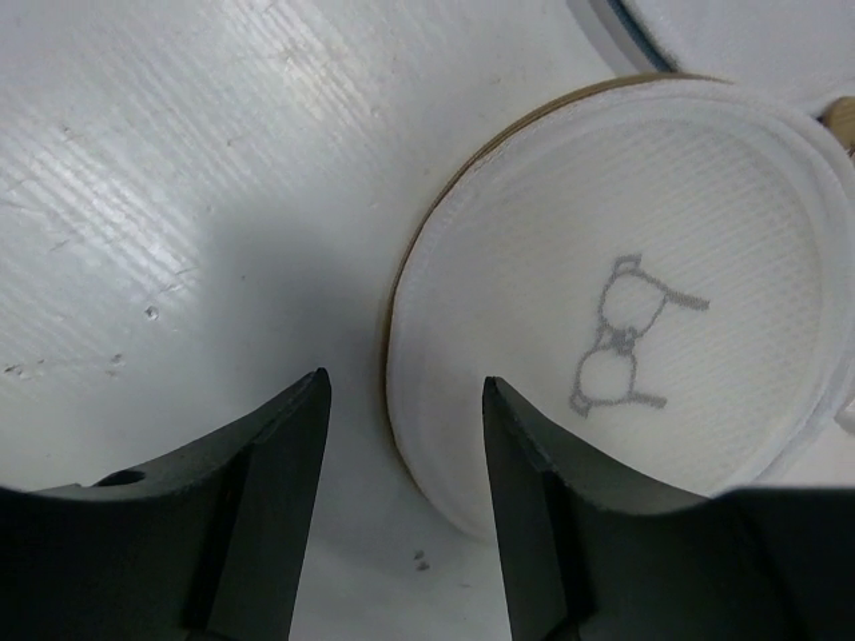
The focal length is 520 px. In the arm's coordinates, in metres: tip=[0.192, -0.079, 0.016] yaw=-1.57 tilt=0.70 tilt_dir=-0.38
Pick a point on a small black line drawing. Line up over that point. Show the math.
Small black line drawing: pixel (612, 350)
Spot straight below the gripper: (398, 377)
Gap right in the picture ~ 0.073 m
Gap up in the picture ~ 0.003 m
Picture right, in the arm's axes = (cos(yaw), sin(yaw)) = (cos(-1.57), sin(-1.57)) = (0.001, -1.000)
Picture up, in the arm's axes = (-sin(yaw), cos(yaw)) = (1.000, 0.001)
Move = gap right * picture right + gap up * picture up = 0.073 * (0.001, -1.000) + 0.003 * (1.000, 0.001) = (0.003, -0.073) m
Target = tip + move = (0.192, -0.079) + (0.003, -0.073) = (0.195, -0.152) m
Distance to move = sqrt(0.003**2 + (-0.073)**2) = 0.073 m
Lined up already (within 0.02 m)? 0.073 >= 0.02, so no
